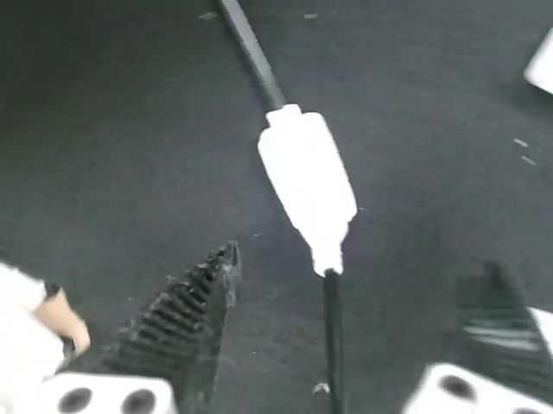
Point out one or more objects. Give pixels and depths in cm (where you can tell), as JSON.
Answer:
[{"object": "counter", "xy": [104, 129], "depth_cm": 18.6}, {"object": "black cord", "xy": [251, 52]}, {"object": "dark lead", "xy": [333, 346]}, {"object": "white plug", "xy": [307, 177], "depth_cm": 18.8}]

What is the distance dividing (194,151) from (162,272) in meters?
0.077

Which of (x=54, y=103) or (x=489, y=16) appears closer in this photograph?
(x=489, y=16)

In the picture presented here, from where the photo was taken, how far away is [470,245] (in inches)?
8.31

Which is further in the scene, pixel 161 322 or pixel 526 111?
pixel 526 111

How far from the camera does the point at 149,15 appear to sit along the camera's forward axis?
164 mm

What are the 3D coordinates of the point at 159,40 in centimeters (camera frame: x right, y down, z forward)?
(-4.8, -6.9, 16.9)

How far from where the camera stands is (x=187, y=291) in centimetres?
10.4

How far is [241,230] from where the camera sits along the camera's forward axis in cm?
21.1

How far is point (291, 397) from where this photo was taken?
0.895 feet

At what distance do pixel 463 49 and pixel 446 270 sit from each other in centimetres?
11.7

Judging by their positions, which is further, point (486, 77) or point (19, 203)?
point (19, 203)

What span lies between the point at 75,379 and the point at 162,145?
0.131 metres

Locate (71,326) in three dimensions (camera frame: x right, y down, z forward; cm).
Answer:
(-12.2, 7.7, 24.1)

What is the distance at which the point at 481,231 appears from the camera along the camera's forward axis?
207mm

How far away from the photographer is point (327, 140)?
0.612ft

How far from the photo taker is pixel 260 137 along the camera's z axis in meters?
0.187

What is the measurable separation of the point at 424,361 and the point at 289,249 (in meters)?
0.123
